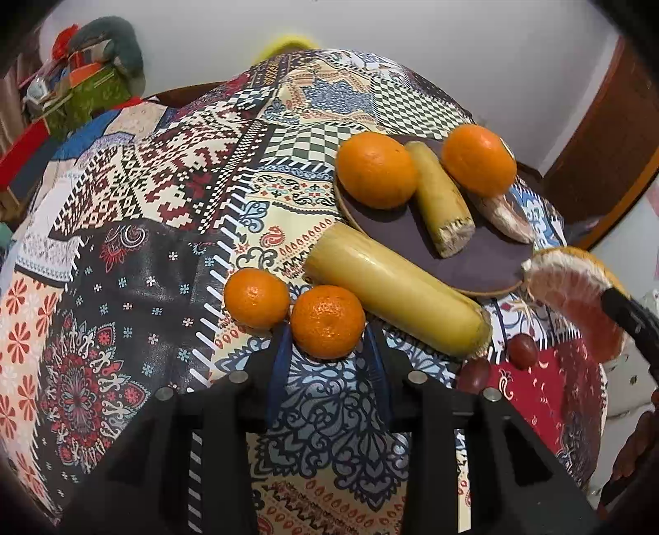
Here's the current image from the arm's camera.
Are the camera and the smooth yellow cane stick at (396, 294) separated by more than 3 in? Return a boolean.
True
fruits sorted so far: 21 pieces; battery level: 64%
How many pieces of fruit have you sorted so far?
I have sorted 21 pieces of fruit so far.
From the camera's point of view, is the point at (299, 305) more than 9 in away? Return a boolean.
False
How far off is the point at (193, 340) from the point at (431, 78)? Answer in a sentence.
Measured in 3D, the distance from the point at (431, 78) to the point at (193, 340) is 62.6 in.
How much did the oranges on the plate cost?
I can't tell that from a photo.
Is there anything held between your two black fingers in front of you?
No, my gripper is open and isn't holding anything.
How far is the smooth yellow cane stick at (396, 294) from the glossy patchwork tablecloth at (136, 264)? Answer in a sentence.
distance from the smooth yellow cane stick at (396, 294) to the glossy patchwork tablecloth at (136, 264) is roughly 5.9 in
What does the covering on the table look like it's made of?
It looks like printed fabric or a plastic-coated cloth.
